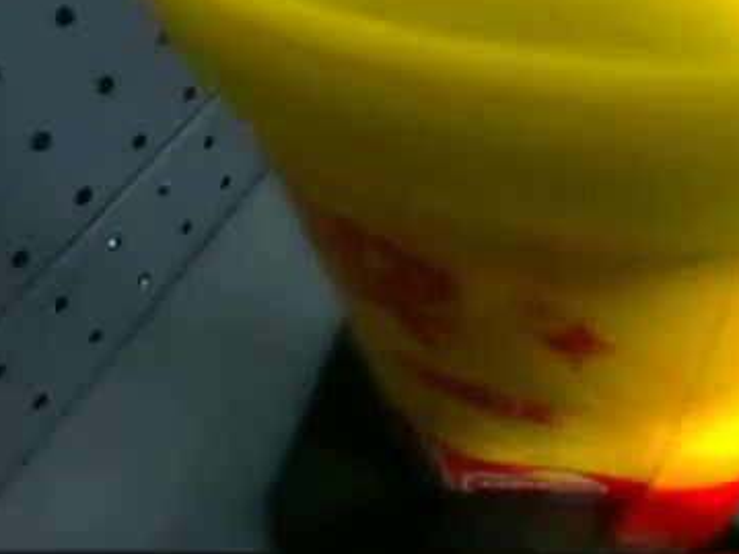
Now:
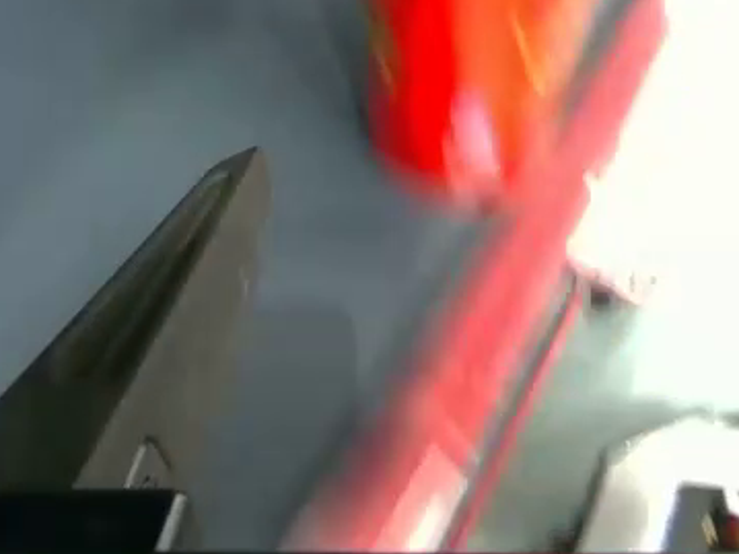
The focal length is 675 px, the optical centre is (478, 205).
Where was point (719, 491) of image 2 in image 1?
out of view
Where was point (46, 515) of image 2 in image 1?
on the gripper
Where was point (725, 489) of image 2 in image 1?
out of view
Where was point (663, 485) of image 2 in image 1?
out of view
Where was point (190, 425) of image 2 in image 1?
on the gripper
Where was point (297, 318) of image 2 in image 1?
out of view
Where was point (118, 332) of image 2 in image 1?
on the gripper
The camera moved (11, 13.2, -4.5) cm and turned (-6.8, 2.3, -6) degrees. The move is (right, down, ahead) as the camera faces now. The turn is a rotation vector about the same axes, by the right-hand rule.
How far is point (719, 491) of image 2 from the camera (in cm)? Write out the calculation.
Same point in image 1: out of view, so can't triangulate
Estimated depth ~ 88.6 cm
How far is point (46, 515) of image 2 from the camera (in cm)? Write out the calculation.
Same point in image 1: it moves with the camera, so can't triangulate
Estimated depth ~ 6.3 cm
